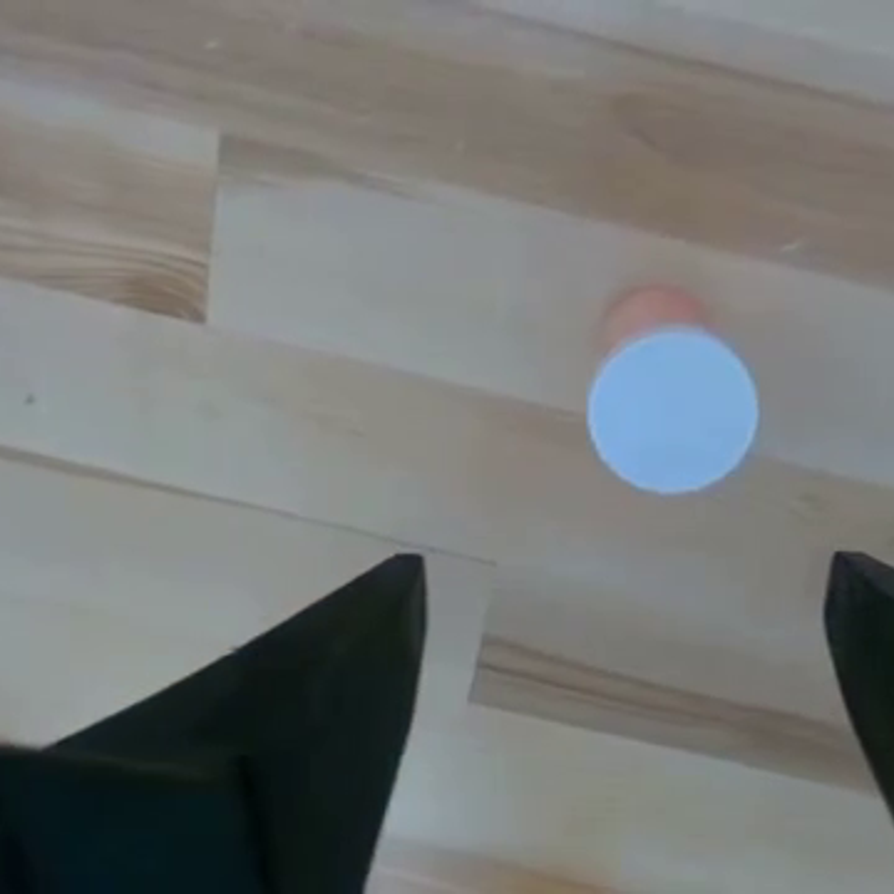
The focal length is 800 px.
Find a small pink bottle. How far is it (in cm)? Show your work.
Position in the image: (674, 403)
Edges: (595, 380), (758, 404)
Size in the image = sqrt((758 - 595)^2 + (404 - 380)^2) = 165 px
True size ≈ 2.6 cm
Distance = focal length * true size / size in the image = 800 * 2.6 / 165 = 12.6 cm
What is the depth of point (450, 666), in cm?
22.1
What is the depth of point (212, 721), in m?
0.061
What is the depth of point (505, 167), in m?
0.178
